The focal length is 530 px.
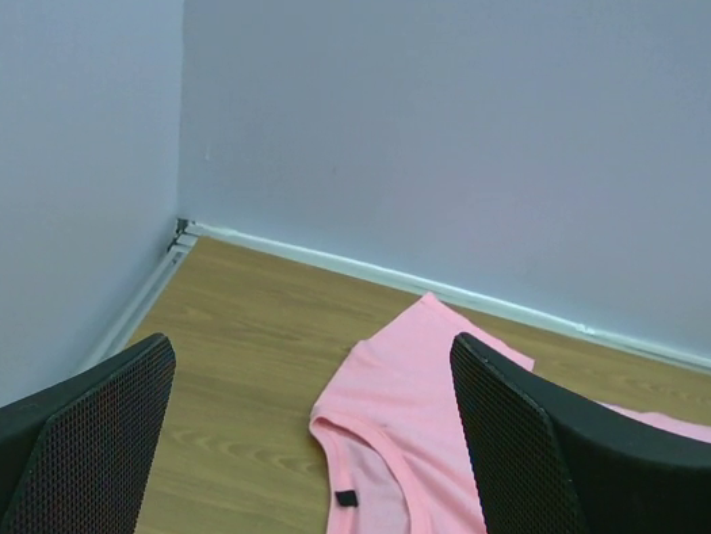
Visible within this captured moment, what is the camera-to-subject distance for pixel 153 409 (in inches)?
5.21

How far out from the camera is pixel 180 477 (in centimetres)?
45.0

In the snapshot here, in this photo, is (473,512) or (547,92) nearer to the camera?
(473,512)

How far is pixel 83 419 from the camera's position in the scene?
3.74 inches

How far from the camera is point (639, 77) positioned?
599 millimetres

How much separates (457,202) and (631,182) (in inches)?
8.36

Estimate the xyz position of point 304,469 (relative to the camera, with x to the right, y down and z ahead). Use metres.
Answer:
(-0.048, 0.189, 0.487)

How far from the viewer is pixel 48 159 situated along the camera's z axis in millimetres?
425

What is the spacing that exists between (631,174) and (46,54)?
2.084ft

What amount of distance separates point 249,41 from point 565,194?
1.427ft

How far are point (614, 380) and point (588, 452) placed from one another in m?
0.712

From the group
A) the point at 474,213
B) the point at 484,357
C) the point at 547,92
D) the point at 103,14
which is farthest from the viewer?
the point at 474,213

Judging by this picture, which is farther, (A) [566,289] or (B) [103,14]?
(A) [566,289]

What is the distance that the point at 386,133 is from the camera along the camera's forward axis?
67.3 centimetres

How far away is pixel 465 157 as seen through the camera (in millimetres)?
678

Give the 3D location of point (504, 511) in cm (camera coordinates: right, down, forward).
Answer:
(3.0, 5.0, 10.8)

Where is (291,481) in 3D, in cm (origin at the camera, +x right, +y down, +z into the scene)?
(-5.8, 19.6, 47.4)

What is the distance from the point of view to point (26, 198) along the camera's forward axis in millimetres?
408

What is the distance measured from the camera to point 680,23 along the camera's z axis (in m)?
0.565

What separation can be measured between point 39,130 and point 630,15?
57.8 cm

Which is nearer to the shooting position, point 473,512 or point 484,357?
point 484,357

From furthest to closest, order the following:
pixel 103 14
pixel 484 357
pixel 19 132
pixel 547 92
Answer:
pixel 547 92 > pixel 103 14 > pixel 19 132 > pixel 484 357

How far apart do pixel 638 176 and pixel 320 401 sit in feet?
1.551
